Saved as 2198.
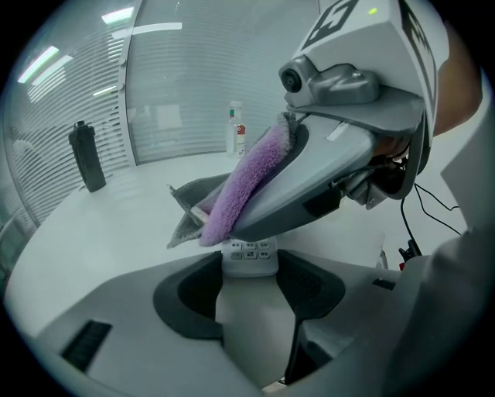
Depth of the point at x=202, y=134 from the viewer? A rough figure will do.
around 46 cm
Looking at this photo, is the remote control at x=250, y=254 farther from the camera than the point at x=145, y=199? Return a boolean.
false
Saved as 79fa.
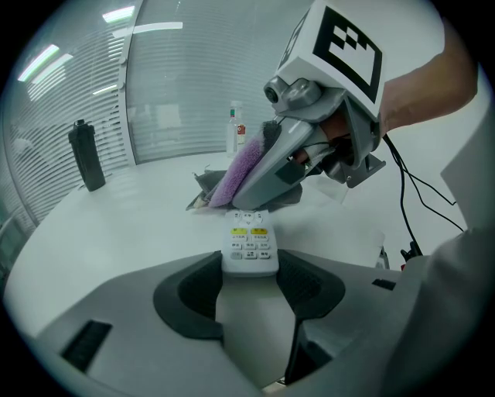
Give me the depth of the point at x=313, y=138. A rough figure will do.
around 7 cm
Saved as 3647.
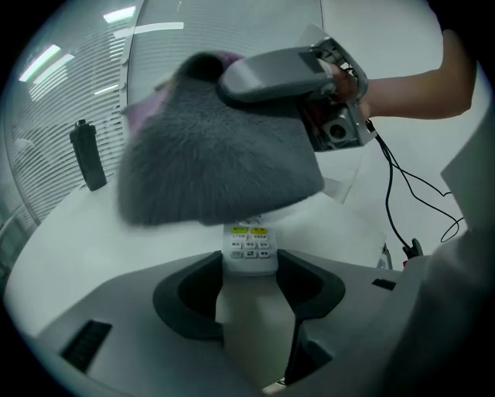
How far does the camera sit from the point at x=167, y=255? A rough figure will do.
around 10 cm
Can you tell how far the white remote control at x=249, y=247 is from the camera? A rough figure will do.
around 7 cm
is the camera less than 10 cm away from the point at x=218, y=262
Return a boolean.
true
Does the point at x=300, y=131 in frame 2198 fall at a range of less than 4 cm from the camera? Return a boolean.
false
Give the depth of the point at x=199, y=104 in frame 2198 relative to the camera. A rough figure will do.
around 39 cm
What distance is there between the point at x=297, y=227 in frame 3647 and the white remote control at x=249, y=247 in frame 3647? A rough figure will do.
around 9 cm
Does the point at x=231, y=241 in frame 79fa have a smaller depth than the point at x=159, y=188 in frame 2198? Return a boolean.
true
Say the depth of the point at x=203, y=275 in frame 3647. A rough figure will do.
around 5 cm
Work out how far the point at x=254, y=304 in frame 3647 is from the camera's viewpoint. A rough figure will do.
around 7 cm
